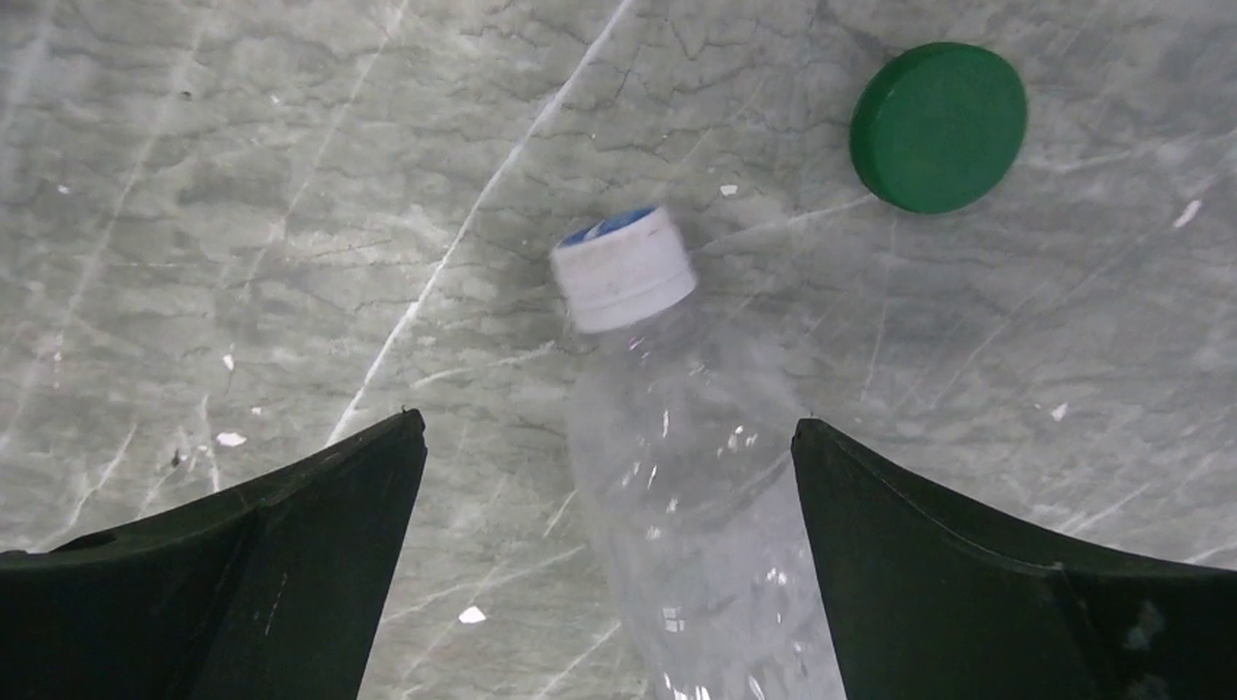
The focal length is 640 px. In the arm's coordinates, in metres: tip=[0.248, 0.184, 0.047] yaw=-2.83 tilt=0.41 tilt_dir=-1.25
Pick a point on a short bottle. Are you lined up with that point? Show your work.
Short bottle: at (684, 411)
Where the gripper would land: (611, 344)
Gap right in the picture ≈ 0.022 m
Gap up in the picture ≈ -0.025 m
Picture right, in the arm's axes = (cos(yaw), sin(yaw)) = (cos(-2.83), sin(-2.83)) = (-0.952, -0.307)
Picture up, in the arm's axes = (-sin(yaw), cos(yaw)) = (0.307, -0.952)
Move = gap right × picture right + gap up × picture up = 0.022 × (-0.952, -0.307) + (-0.025) × (0.307, -0.952) = (-0.029, 0.017) m
Target = tip + move = (0.248, 0.184) + (-0.029, 0.017) = (0.219, 0.201) m
Length of the move = √((-0.029)² + 0.017²) = 0.034 m
Lined up (within 0.02 m)? 0.034 ≥ 0.02, so no
